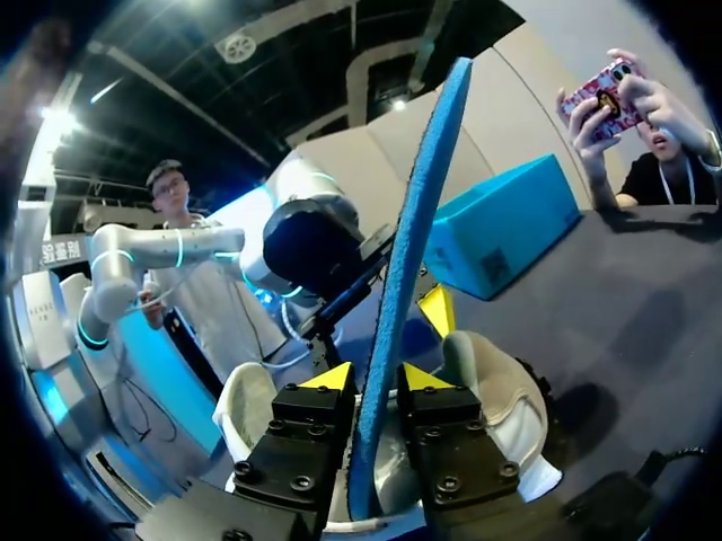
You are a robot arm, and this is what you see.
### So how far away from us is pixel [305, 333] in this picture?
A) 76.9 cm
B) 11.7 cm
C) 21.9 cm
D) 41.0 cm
C

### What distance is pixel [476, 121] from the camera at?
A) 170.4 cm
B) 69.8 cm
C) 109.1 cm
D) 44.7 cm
A

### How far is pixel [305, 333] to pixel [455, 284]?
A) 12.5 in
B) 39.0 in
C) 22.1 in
A

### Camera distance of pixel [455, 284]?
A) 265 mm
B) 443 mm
B

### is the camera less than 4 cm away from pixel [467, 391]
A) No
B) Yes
A

